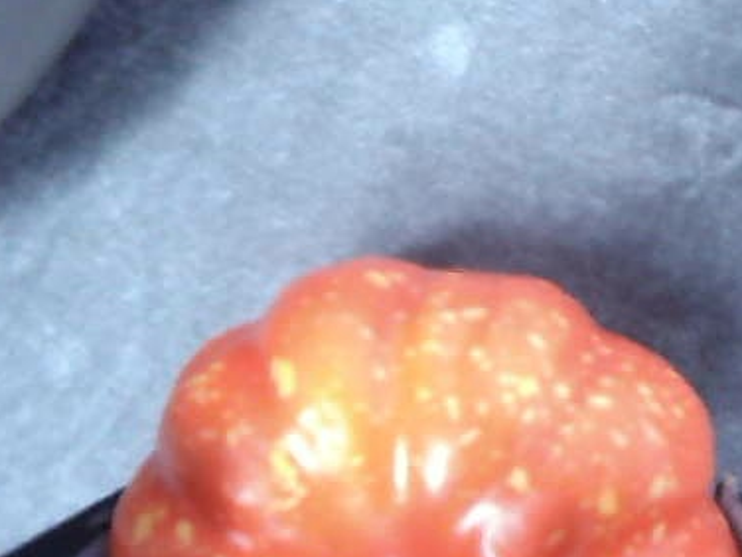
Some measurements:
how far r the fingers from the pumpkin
around 3.5 cm

